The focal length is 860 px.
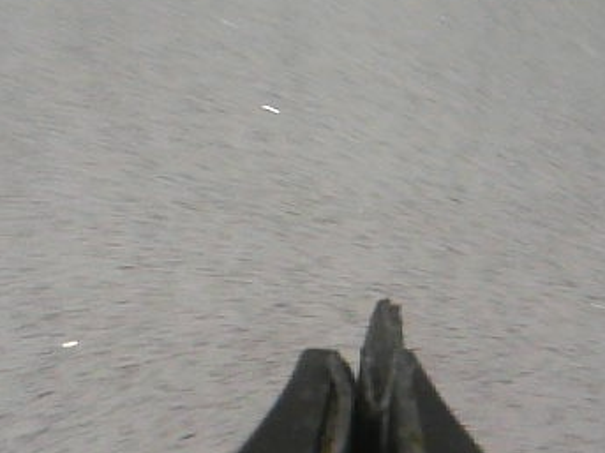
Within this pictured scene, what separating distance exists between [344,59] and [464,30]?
9.2 cm

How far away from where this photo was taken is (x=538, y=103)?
19.20 inches

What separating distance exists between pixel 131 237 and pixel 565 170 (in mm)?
218

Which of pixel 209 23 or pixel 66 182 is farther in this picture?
pixel 209 23

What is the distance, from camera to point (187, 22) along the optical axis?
0.547 meters

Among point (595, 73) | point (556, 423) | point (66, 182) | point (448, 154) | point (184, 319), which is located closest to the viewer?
point (556, 423)

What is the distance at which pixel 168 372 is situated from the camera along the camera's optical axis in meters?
0.321

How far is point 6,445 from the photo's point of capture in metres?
0.296

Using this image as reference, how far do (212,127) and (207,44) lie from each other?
3.65 inches

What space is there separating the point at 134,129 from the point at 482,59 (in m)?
0.218

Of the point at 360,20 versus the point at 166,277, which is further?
the point at 360,20

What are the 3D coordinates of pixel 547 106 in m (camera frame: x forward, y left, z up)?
(0.485, -0.140, 0.068)

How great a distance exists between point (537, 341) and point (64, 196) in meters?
0.219

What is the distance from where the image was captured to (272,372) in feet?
1.058

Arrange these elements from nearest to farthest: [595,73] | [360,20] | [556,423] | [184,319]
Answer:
[556,423] → [184,319] → [595,73] → [360,20]

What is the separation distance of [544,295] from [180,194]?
0.171 meters

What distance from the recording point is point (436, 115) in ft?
1.551

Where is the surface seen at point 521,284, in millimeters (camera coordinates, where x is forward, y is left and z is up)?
(365, -94, -25)

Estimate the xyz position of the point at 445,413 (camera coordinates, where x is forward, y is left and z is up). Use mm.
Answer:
(101, -17, -22)

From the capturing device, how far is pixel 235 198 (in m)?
0.407

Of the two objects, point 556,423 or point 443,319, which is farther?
point 443,319

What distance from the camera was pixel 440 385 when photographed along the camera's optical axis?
0.319 m

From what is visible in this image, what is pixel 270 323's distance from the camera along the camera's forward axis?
0.343m
